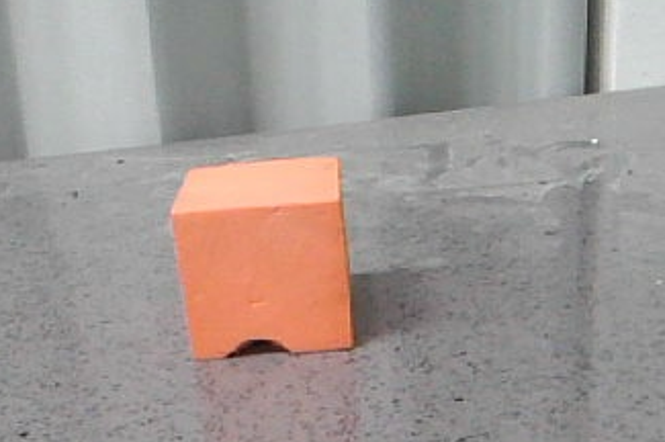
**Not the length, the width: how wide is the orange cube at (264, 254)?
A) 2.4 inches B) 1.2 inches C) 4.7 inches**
A

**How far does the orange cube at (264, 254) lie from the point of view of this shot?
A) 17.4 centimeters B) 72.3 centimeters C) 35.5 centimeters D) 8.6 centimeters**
C

